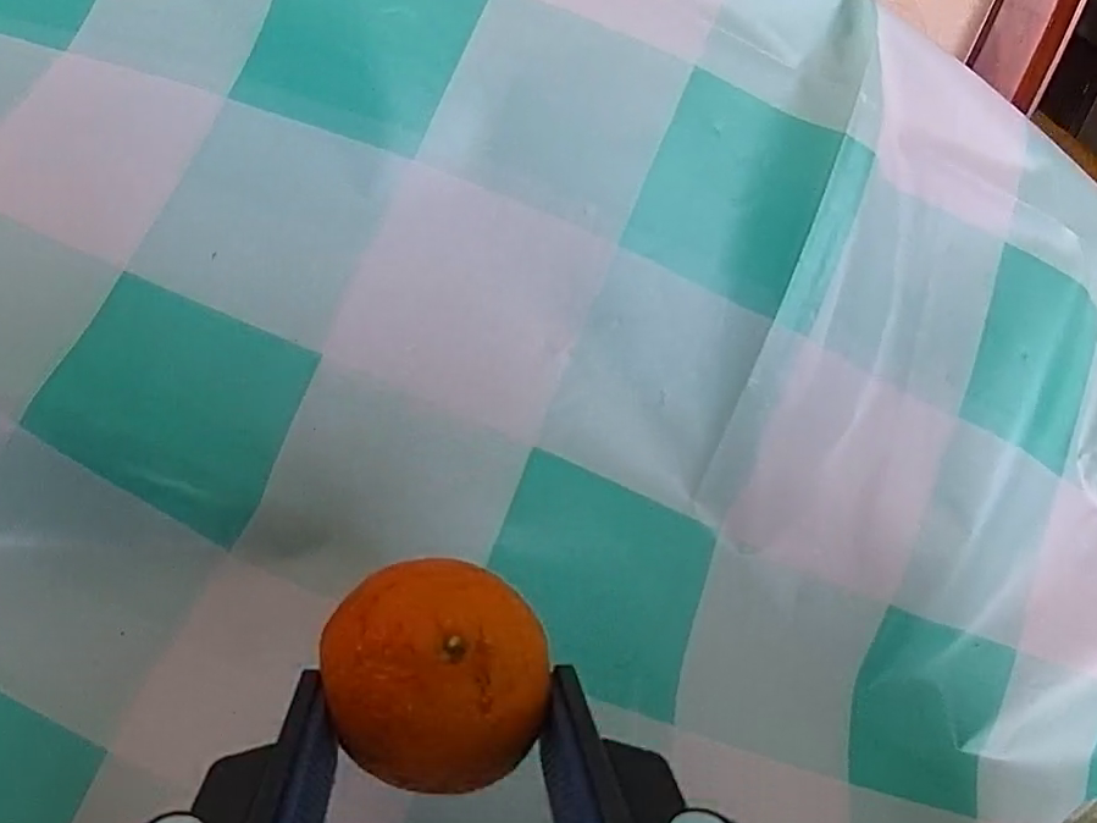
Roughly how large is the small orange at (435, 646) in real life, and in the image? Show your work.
True span ~ 3.5 cm
Edge pixels: (435, 558), (435, 793)
Apparent span = 793 - 558 = 235 px
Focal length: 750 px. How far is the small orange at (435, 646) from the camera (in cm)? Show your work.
Depth = focal length * true span / apparent span = 750 * 3.5 / 235 = 11.2 cm
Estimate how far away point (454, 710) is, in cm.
10.2
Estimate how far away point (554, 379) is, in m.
0.187
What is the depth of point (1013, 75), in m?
0.356
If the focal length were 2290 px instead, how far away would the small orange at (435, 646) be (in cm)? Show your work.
Depth = focal length * true span / apparent span = 2290 * 3.5 / 235 = 34.1 cm
